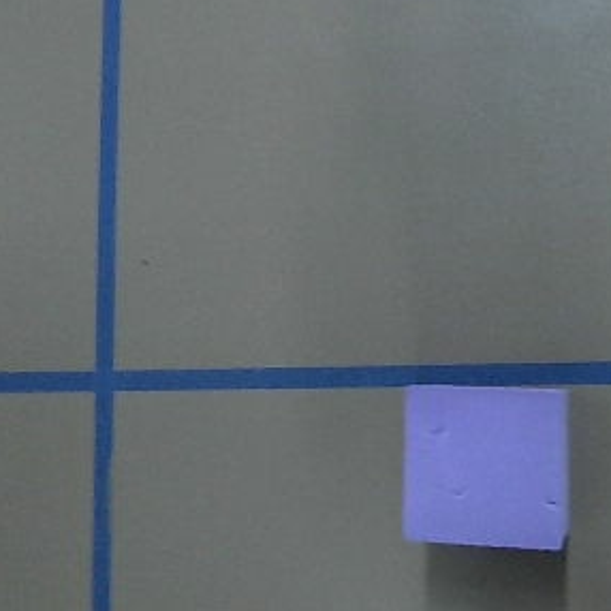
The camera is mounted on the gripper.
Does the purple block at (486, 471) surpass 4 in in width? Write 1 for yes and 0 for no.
0
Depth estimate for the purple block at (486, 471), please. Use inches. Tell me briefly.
From the lens, the purple block at (486, 471) is about 15.5 in away.
